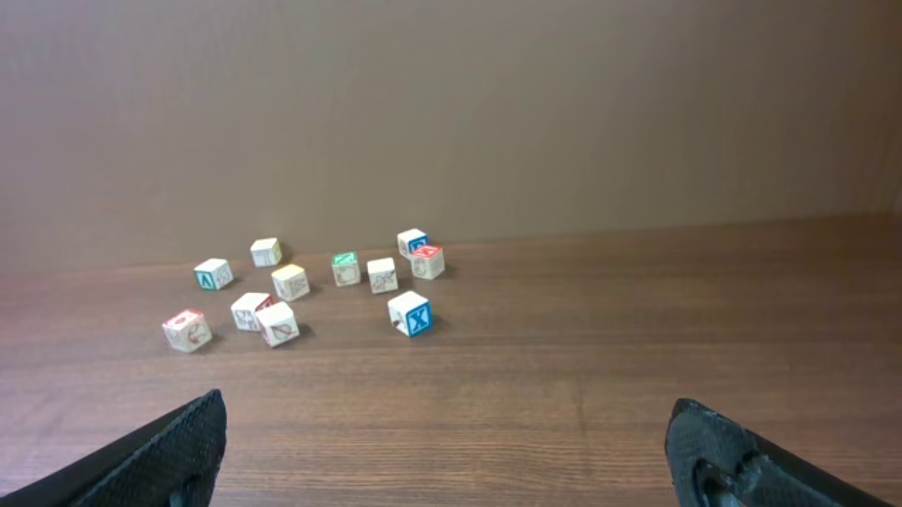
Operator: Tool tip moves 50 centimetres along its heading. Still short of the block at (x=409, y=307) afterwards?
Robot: No
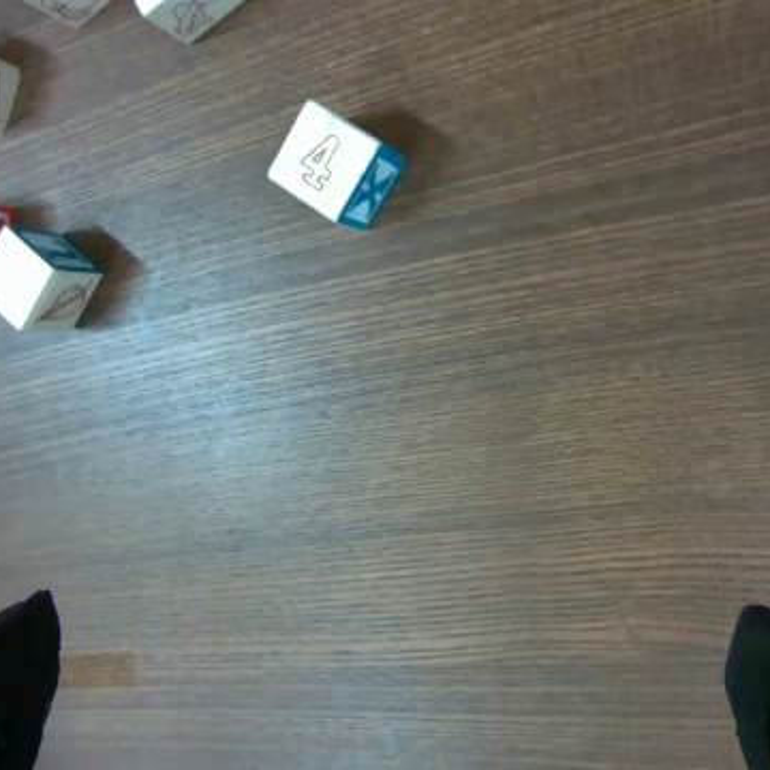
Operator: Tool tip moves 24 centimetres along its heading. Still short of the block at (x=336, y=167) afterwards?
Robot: No
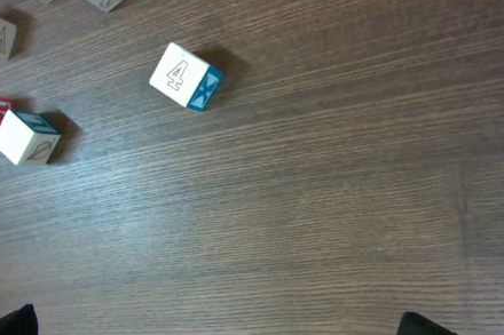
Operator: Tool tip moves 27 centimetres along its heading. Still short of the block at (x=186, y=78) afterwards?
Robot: No
